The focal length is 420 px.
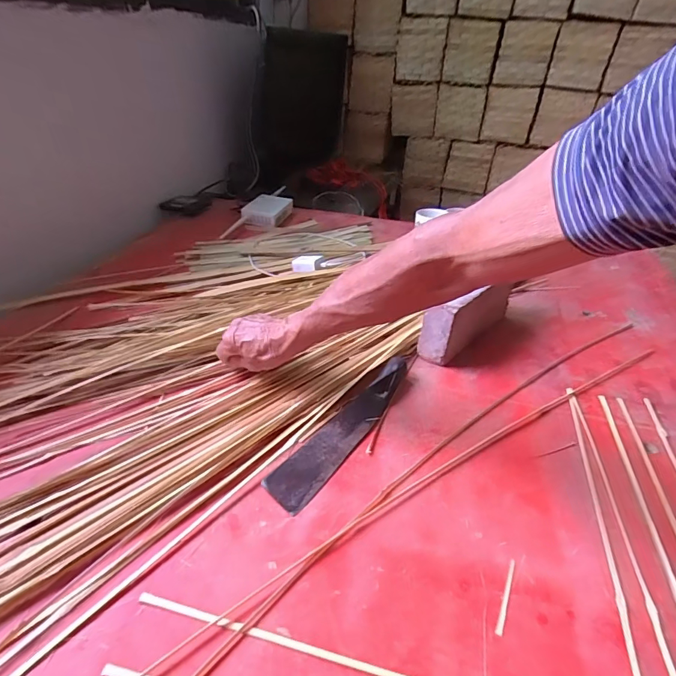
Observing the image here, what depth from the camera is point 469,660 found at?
0.361 meters

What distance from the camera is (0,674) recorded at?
326mm

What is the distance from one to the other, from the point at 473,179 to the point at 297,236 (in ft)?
3.539

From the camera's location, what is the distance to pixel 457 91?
5.284ft

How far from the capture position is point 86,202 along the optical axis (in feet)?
4.512

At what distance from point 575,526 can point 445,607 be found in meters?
0.188

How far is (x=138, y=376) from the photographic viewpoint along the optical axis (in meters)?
0.589

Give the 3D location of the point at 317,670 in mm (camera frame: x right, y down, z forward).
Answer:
(-17, 274, 345)

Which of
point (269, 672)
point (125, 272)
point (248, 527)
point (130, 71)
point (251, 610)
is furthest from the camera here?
point (130, 71)

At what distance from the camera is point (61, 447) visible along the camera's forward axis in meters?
0.498

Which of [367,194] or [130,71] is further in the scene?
[367,194]

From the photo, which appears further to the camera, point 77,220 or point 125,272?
point 77,220

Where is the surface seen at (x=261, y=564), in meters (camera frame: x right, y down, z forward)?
(-0.075, 0.221, 0.410)

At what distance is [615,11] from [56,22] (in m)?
1.630

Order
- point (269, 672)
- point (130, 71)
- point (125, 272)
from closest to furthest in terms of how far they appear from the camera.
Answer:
point (269, 672) → point (125, 272) → point (130, 71)

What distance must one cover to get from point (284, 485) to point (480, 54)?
1.707m

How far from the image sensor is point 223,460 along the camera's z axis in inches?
19.52

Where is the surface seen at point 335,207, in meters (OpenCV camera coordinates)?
(-0.007, -0.437, 1.401)

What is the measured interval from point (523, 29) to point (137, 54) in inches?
50.12

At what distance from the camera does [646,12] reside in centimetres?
135.3

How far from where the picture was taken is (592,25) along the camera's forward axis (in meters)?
1.396

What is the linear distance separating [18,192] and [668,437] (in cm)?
162.2

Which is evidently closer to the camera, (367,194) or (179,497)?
(179,497)
